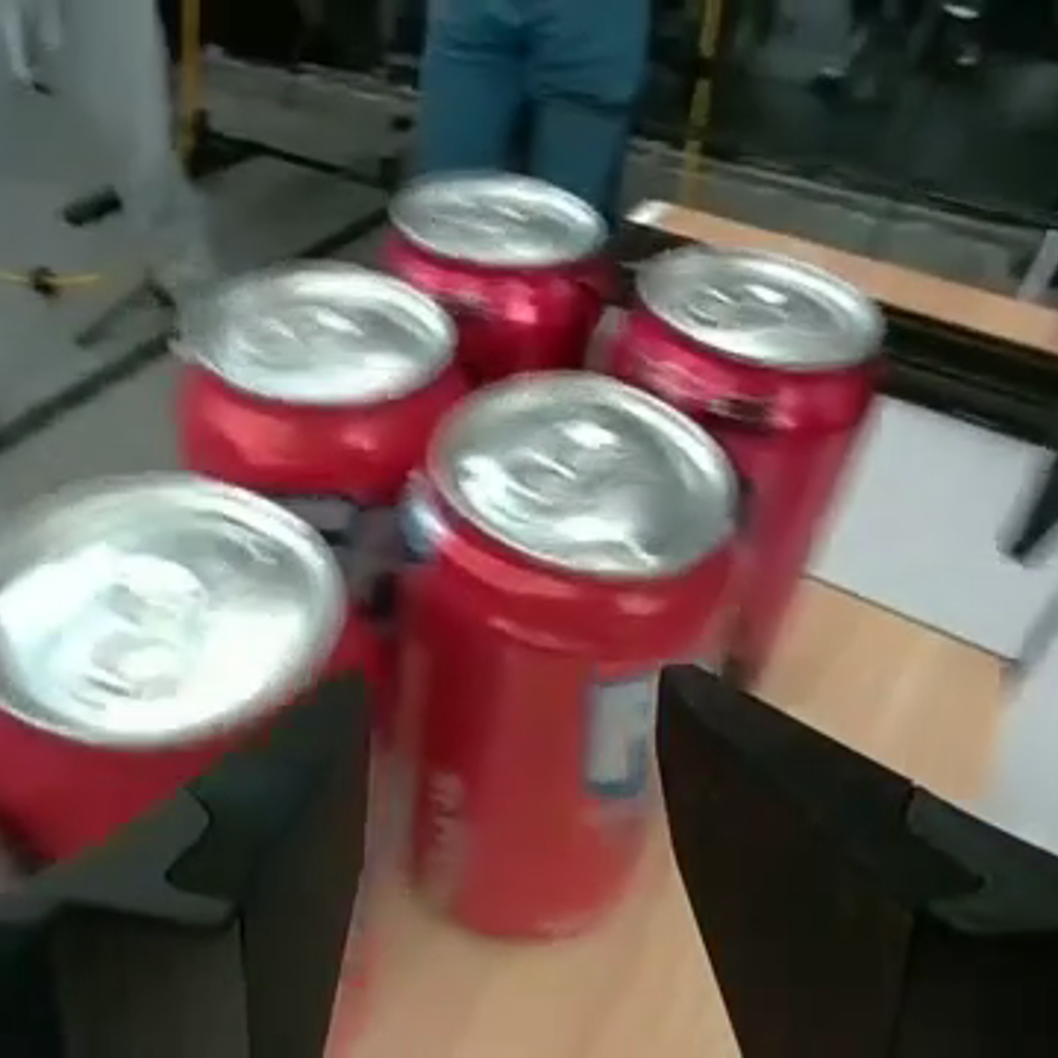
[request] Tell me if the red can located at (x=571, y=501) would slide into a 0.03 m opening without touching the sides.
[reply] no
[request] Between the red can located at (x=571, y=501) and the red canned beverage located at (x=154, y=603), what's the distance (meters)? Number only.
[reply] 0.070
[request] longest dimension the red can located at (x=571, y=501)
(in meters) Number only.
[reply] 0.124
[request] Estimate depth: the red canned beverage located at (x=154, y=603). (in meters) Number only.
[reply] 0.137
